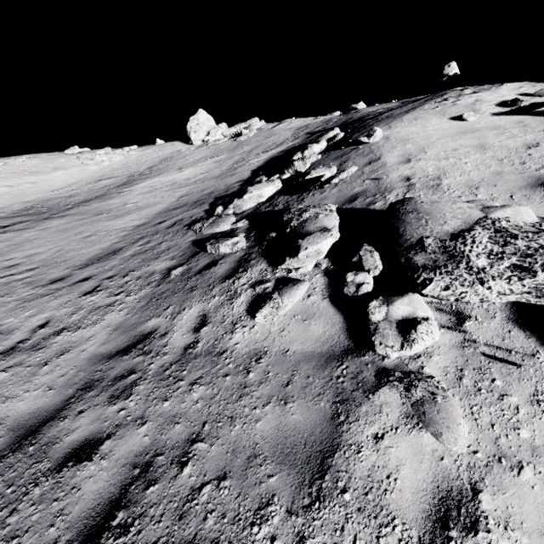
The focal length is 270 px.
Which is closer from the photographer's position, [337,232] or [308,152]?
[337,232]

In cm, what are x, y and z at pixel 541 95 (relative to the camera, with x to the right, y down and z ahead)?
(947, -621, 958)

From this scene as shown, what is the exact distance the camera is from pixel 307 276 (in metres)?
5.20

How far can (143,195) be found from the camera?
16.8 metres

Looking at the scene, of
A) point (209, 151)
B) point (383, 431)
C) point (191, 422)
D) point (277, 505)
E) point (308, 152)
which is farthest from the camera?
point (209, 151)

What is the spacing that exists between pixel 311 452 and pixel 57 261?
1101cm

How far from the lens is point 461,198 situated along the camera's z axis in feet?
19.3

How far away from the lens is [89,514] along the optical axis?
2.81 m

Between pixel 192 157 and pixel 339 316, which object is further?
pixel 192 157

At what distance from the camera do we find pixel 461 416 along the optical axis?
2863 mm

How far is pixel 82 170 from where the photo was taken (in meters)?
27.6

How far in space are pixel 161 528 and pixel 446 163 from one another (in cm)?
912

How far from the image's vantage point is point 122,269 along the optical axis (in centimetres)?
800

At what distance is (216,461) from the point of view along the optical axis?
2988 mm

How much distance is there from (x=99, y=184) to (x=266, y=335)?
24.9 meters

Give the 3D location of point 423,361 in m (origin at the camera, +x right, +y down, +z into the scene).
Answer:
(1.95, 1.15, 3.50)

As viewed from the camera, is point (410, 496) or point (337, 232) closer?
point (410, 496)

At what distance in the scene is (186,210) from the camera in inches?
472

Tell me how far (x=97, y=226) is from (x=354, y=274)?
12.6 meters

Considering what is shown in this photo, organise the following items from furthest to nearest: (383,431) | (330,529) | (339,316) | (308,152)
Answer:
(308,152)
(339,316)
(383,431)
(330,529)

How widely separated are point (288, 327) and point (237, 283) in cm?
164

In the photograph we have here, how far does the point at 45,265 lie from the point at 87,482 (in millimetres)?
9195

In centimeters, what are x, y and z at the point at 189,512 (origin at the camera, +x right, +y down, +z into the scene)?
(-79, 232, 263)
